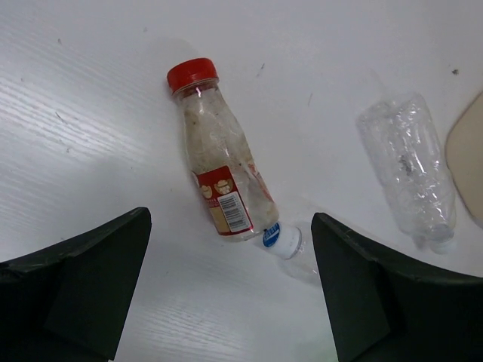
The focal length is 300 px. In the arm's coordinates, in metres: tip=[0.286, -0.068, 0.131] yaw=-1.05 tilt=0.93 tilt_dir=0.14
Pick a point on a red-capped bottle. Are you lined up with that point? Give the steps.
Red-capped bottle: at (223, 170)
Going straight down, the gripper lands at: (171, 196)
Offset right in the picture ≈ 0.027 m
Offset up in the picture ≈ 0.024 m
Picture right, in the arm's axes = (cos(yaw), sin(yaw)) = (cos(-1.05), sin(-1.05)) = (0.498, -0.867)
Picture up, in the arm's axes = (-sin(yaw), cos(yaw)) = (0.867, 0.498)
Move = offset right * picture right + offset up * picture up = 0.027 * (0.498, -0.867) + 0.024 * (0.867, 0.498) = (0.034, -0.011) m
Goal = tip + move = (0.286, -0.068) + (0.034, -0.011) = (0.320, -0.079) m
Length of the move = sqrt(0.034^2 + (-0.011)^2) = 0.036 m
Lined up (within 0.02 m)? 0.036 >= 0.02, so no
